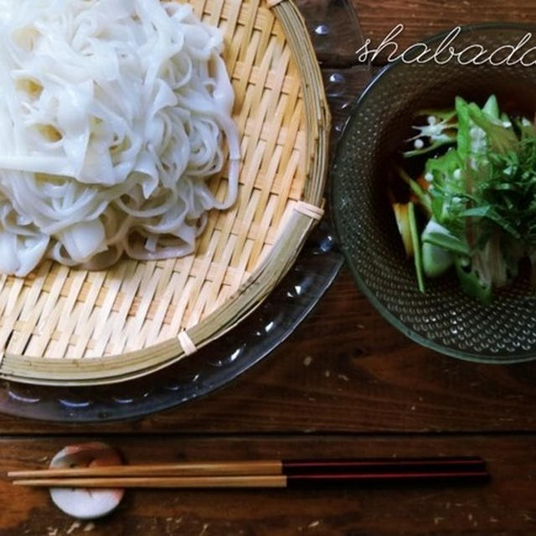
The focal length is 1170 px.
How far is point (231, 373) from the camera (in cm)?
54.6
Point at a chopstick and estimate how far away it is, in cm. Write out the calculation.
Position in the image: (259, 473)
Edges: (11, 476), (483, 470)
Apparent span = √((483 - 11)² + (476 - 470)²) = 472 px
True span ≈ 22.7 cm
Distance = focal length × true span / apparent span = 1170 × 22.7 / 472 = 56.3 cm
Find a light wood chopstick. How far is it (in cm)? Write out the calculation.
Position in the image: (260, 479)
Edges: (12, 482), (488, 476)
Apparent span = √((488 - 12)² + (482 - 476)²) = 476 px
True span ≈ 22.9 cm
Distance = focal length × true span / apparent span = 1170 × 22.9 / 476 = 56.3 cm
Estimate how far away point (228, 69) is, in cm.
57.0
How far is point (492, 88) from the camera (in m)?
0.543
